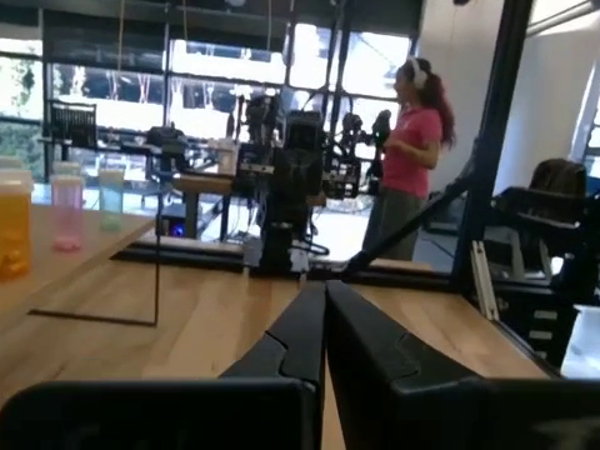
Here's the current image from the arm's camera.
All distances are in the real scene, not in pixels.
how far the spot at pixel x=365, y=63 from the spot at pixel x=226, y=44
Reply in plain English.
Best guess: 4.7 ft.
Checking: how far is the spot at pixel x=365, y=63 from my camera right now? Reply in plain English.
Estimated at 13.9 ft.
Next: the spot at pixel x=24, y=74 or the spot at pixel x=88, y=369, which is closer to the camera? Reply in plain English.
the spot at pixel x=88, y=369
